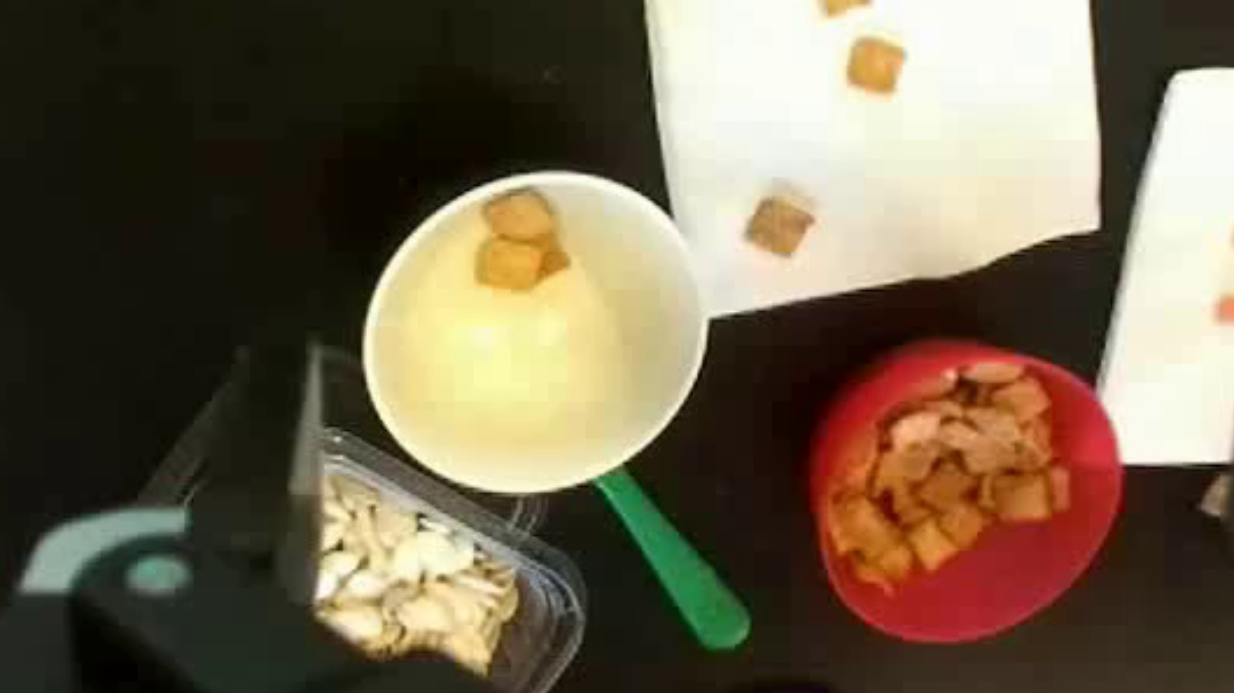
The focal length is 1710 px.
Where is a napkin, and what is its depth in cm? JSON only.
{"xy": [945, 152], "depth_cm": 63.1}
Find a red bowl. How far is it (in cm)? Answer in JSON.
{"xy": [983, 605], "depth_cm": 67.2}
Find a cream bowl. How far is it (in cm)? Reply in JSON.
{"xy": [561, 404], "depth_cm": 60.8}
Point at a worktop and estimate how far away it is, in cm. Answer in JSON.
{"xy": [15, 59], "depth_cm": 56.1}
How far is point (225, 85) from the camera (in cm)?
57.5
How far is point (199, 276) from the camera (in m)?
0.60
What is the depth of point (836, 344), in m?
0.65
